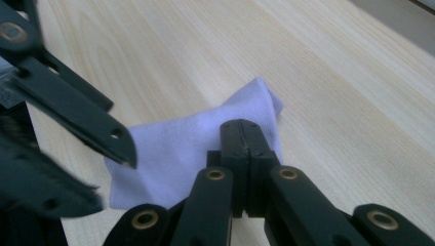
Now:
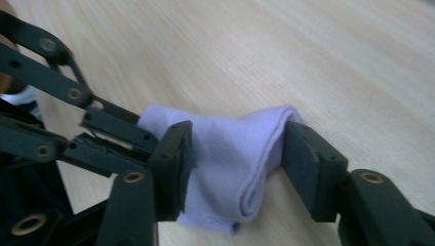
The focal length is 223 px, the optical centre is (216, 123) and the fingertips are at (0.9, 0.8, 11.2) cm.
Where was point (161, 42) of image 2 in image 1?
[170, 31]
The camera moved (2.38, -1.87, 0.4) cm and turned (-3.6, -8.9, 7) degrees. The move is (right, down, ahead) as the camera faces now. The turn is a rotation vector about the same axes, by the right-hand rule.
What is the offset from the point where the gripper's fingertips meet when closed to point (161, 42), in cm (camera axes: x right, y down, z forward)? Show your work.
Same point in image 1: (170, 31)
Lens distortion: small
With the camera's turn undone = (170, 31) rotated by (3.6, 8.9, -7) degrees = (193, 21)
Disparity in x = 193 - 161 = 32 px
Pixels from centre = 193 - 216 = -23 px
Depth = (focal length * move right - pixels from centre * move ahead) / disparity = (223 * 2.38 - (-23) * 0.4) / 32 = (530.74 - (-9.2)) / 32 = 539.94 / 32 = 16.9 cm
Right of the camera = (x - centre x) * depth / focal length = (161 - 216) * 16.9 / 223 = -4.2 cm
Down from the camera = (y - centre y) * depth / focal length = (42 - 123) * 16.9 / 223 = -6.1 cm
Offset = (right, down, depth) - fingertips = (-4.2, -6.1, 16.9) - (0.9, 0.8, 11.2) = (-5.1, -6.9, 5.7) cm
Between the fingers? no
